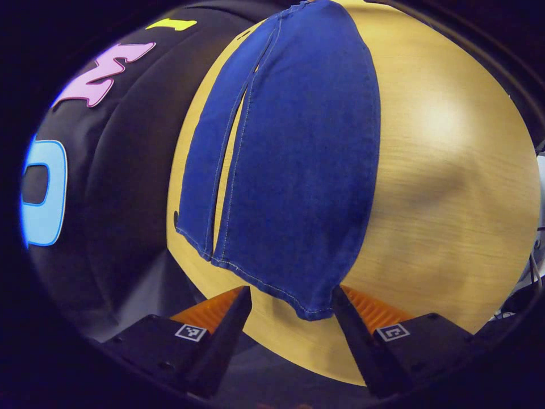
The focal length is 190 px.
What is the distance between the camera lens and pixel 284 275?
16.6 cm

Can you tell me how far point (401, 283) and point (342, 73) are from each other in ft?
0.702

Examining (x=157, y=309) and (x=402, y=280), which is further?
(x=157, y=309)

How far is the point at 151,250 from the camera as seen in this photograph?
513 mm

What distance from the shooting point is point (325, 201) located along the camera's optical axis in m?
0.139

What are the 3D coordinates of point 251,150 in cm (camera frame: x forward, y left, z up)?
(20.7, 2.6, 7.3)

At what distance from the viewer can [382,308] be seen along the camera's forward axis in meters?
0.077

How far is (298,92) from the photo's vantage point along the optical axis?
16.2cm

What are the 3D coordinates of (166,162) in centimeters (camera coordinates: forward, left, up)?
(51.8, 35.6, 15.9)

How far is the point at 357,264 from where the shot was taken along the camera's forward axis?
11.8cm

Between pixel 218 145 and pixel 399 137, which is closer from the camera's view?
pixel 399 137

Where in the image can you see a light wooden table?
(452, 187)

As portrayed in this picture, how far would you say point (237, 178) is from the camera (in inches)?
8.74

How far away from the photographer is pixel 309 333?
0.469 ft

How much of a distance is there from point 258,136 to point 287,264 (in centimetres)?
16.3

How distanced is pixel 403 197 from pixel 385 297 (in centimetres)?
8.5

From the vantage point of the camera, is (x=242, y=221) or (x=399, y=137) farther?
(x=242, y=221)

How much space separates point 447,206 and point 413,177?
0.107 ft
